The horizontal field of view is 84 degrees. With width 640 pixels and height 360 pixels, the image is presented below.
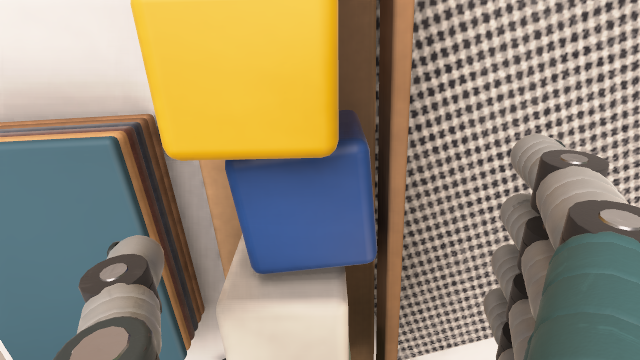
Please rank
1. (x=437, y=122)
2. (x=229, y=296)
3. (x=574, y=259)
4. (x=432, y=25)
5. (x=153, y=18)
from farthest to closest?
(x=437, y=122) → (x=432, y=25) → (x=229, y=296) → (x=153, y=18) → (x=574, y=259)

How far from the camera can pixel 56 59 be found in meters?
0.203

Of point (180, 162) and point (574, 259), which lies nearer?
point (574, 259)

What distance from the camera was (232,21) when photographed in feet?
0.331

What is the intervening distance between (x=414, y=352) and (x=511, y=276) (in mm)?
199

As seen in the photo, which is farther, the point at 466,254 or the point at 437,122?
the point at 466,254

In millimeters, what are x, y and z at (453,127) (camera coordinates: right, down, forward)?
(79, -31, 213)

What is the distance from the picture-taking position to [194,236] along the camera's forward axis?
0.255 metres

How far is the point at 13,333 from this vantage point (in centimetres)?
23.2

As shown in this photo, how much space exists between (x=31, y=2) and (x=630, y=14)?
316 mm

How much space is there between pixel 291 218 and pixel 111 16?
0.151m

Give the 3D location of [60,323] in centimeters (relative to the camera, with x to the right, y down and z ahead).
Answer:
(-16.5, 9.1, 22.8)

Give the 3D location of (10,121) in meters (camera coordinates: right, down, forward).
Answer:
(-0.190, -0.036, 0.219)

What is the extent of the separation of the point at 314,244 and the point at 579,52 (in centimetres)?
17.7

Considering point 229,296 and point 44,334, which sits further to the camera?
point 44,334

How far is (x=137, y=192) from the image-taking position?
195mm

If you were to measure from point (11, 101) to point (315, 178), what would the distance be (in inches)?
7.91

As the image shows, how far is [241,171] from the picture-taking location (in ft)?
0.468

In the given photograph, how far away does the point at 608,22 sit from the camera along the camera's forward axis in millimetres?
188

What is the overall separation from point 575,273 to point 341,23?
14.5cm

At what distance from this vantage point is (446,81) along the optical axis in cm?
20.1

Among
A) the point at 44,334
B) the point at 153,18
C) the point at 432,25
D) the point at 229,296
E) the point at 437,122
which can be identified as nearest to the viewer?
the point at 153,18

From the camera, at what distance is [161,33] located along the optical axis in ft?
0.335
